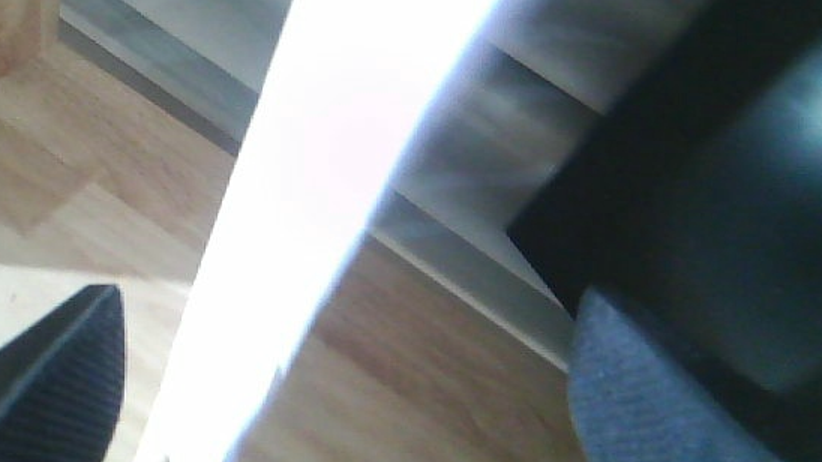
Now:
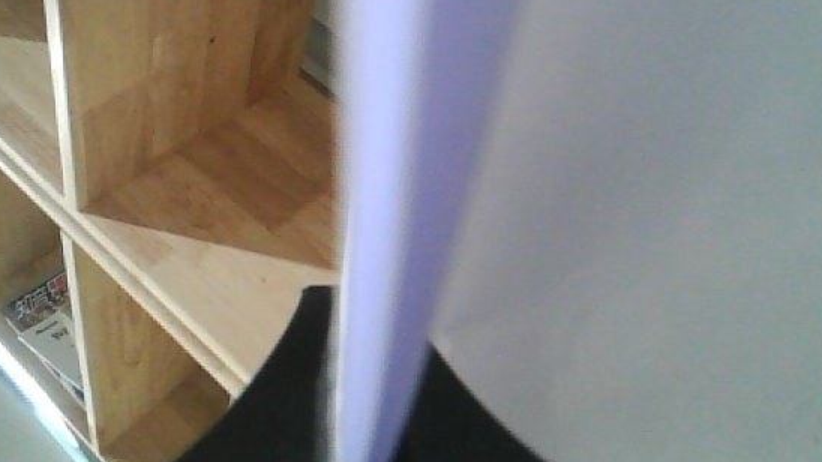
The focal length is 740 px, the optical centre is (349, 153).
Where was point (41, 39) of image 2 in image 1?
out of view
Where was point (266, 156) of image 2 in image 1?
[16, 142]
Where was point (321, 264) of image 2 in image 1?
[90, 269]
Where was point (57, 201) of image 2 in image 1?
out of view
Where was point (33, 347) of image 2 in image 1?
out of view
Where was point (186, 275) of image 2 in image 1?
out of view
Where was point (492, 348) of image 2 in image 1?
hidden
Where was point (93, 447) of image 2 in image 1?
out of view
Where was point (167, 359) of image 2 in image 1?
out of view
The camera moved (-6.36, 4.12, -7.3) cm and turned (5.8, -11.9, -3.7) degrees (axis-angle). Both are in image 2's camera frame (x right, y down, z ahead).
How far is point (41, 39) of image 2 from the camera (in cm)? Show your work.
Match in image 1: out of view, so can't triangulate
Depth by eye ≈ 79.4 cm
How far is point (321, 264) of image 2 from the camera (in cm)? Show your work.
Match in image 1: (90, 269)
Lens distortion: small
Corrected for the turn = (90, 269) rotated by (-5.8, 11.9, 3.7) degrees = (241, 328)
Disparity in x = 241 - 321 = -80 px
Pixels from centre = 241 - 349 = -108 px
Depth = (focal length * move right - pixels from centre * move ahead) / disparity = (740 * (-6.36) - (-108) * (-7.3)) / (-80) = (-4706.4 - 788.4) / (-80) = -5494.8 / (-80) = 68.7 cm
